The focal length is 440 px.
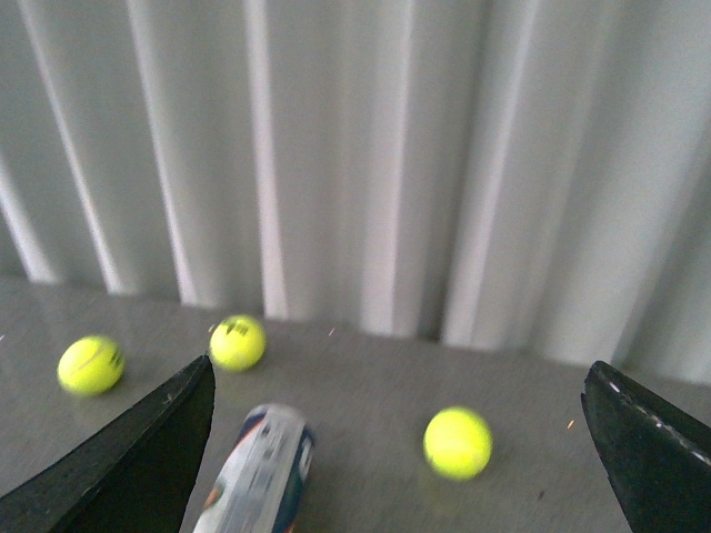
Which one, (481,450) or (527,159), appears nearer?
(481,450)

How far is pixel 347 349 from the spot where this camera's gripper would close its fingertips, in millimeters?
554

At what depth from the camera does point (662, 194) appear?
0.500 metres

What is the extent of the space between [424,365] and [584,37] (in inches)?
17.08

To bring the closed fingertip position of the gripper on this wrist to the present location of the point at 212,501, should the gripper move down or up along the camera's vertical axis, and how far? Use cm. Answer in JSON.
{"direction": "down", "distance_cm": 16.4}

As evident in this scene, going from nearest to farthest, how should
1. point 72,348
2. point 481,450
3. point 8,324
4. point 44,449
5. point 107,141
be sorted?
point 481,450, point 44,449, point 72,348, point 107,141, point 8,324

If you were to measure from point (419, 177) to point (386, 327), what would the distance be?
0.234 meters

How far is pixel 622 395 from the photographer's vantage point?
86 mm

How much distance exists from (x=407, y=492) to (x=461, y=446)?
0.245 feet

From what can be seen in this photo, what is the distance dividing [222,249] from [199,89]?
9.24 inches

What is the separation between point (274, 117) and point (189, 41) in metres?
0.131

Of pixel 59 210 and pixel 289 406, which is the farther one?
pixel 59 210

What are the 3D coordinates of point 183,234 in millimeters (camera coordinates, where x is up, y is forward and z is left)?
(53, 632, 246)

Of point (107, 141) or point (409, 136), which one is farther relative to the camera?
point (107, 141)

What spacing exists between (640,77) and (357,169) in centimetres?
32.5

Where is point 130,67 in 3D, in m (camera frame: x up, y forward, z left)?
(0.253, 0.542, 0.279)

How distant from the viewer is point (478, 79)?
49.7cm

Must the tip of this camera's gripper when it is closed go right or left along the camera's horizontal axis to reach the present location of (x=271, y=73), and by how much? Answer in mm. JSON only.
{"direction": "left", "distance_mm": 102}

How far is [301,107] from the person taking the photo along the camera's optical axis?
1.713 ft

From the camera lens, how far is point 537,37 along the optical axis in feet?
1.447

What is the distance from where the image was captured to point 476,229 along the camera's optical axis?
0.564m

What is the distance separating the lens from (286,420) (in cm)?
42.5

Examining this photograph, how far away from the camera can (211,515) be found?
13.53 inches

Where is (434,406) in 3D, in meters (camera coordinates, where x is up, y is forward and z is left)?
(-0.169, 0.553, -0.099)

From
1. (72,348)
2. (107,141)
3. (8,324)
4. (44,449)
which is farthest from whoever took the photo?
(8,324)

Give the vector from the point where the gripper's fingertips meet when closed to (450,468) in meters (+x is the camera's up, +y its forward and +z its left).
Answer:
(-0.172, 0.336, -0.086)

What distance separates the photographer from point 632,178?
506 mm
